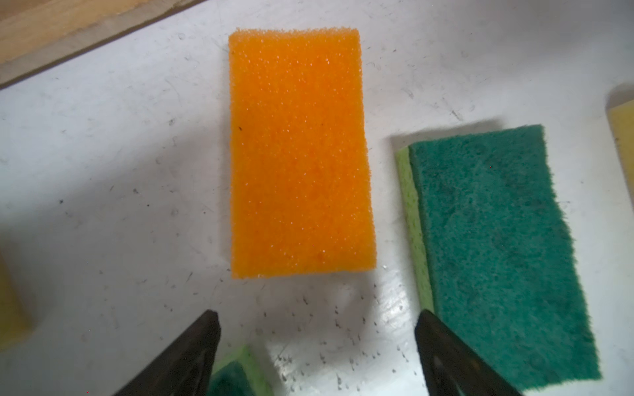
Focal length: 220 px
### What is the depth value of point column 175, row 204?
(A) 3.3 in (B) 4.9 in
B

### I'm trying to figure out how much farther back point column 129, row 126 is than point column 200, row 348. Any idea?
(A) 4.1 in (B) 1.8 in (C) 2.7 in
B

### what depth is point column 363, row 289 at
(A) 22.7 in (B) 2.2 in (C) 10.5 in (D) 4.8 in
D

